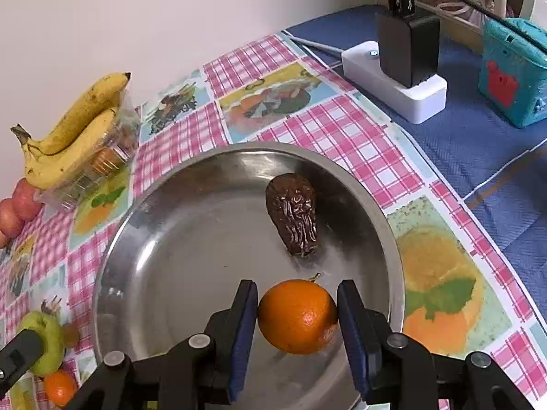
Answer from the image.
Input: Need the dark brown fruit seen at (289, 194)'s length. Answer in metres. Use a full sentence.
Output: Judging from the image, the dark brown fruit seen at (289, 194) is about 0.055 m long.
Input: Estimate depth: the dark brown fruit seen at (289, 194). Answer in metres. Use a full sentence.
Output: The dark brown fruit seen at (289, 194) sits 0.185 m from the camera.
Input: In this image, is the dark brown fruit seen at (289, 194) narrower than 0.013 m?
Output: no
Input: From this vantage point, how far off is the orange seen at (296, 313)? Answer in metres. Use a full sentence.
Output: Seen from the camera, the orange seen at (296, 313) lies at a depth of 0.113 m.
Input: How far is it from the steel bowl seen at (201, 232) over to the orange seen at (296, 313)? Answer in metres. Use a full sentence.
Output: A string stretched from the steel bowl seen at (201, 232) to the orange seen at (296, 313) would measure 0.145 m.
